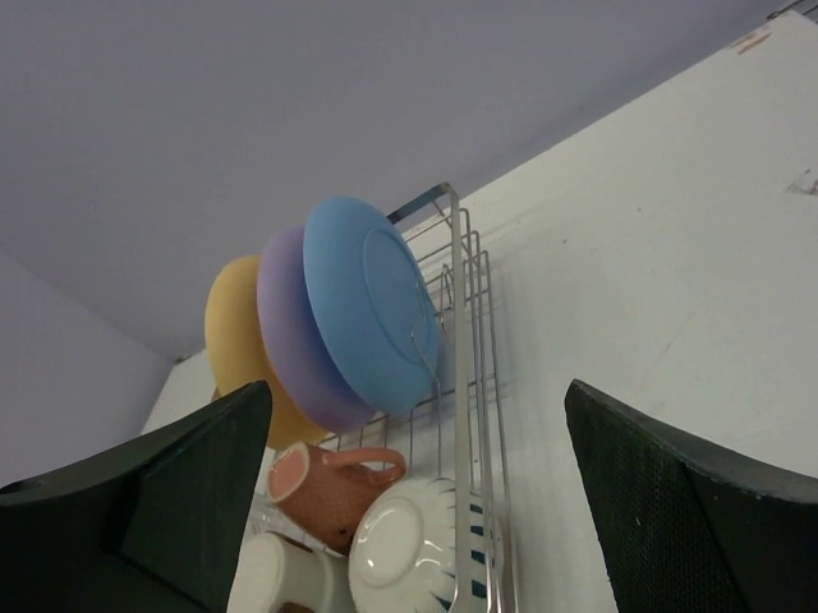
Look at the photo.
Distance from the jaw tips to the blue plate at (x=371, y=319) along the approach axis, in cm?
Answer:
15.3 cm.
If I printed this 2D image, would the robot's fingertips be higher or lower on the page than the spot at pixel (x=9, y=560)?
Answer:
Higher.
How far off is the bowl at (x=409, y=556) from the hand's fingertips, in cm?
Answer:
19.9 cm.
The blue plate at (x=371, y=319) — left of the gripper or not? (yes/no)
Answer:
Yes.
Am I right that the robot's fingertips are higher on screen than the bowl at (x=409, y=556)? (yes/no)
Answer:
Yes.
